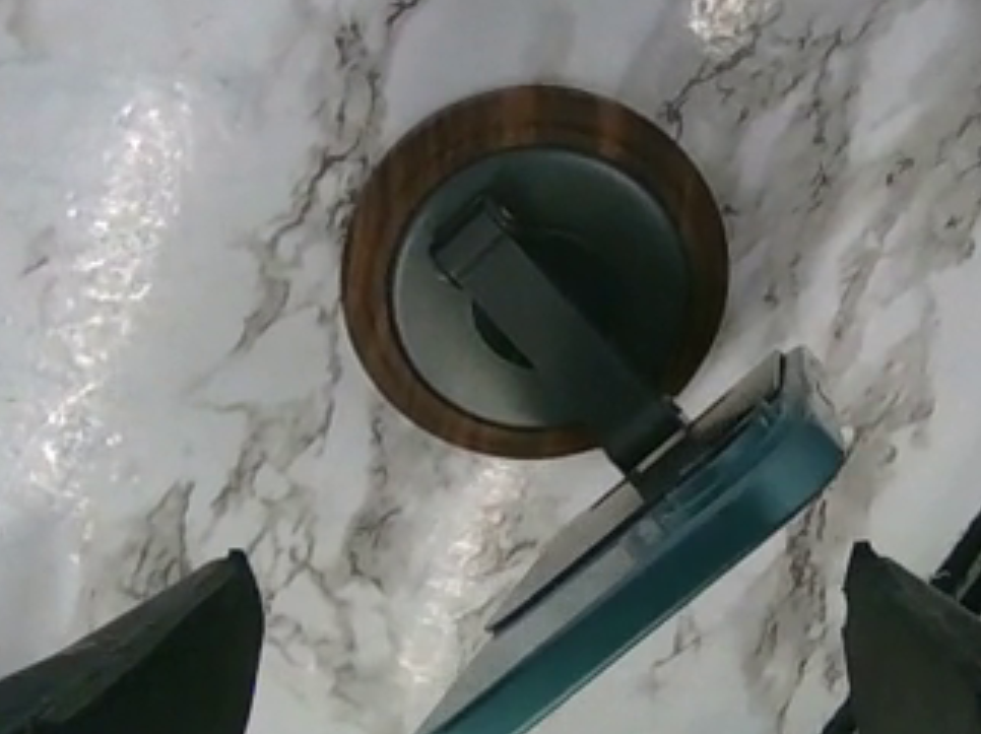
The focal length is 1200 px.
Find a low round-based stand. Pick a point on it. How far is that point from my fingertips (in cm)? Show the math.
Where the fingertips would meet: at (550, 591), depth ≈ 14.9 cm
Low round-based stand: at (586, 190), depth ≈ 27.6 cm
Forward = object depth - fingertip depth = 27.6 - 14.9 = 12.7 cm
Right of the fingertips ≈ 0.3 cm
Down from the fingertips ≈ -7.6 cm
Total distance = sqrt(forward^2 + right^2 + down^2) = sqrt(12.7^2 + 0.3^2 + (-7.6)^2) = 14.8 cm
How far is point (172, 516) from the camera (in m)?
0.310
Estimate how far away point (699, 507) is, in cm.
14.3
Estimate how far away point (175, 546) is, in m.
0.315
